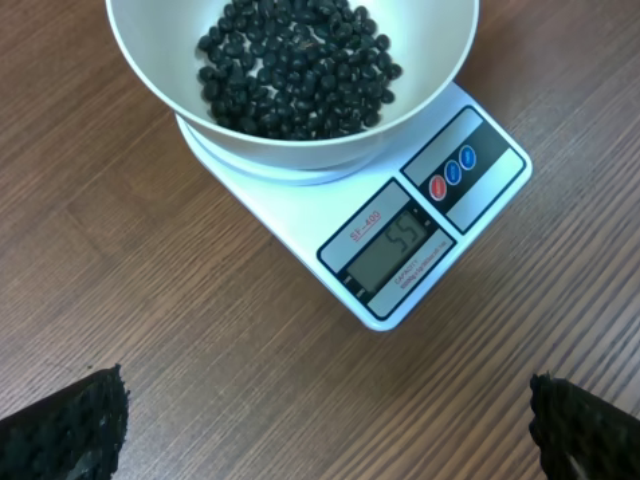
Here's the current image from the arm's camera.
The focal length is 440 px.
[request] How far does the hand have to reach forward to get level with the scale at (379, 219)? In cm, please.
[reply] roughly 16.6 centimeters
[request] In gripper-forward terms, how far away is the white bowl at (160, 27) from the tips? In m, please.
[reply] roughly 0.169 meters
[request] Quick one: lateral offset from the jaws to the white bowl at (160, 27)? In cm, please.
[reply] left: 8.9 centimeters
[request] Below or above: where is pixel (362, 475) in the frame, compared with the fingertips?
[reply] below
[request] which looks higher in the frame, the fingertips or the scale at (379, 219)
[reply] the scale at (379, 219)
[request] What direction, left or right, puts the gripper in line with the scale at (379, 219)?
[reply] right
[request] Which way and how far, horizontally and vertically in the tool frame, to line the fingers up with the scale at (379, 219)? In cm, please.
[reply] right: 2.4 centimeters, then down: 2.8 centimeters
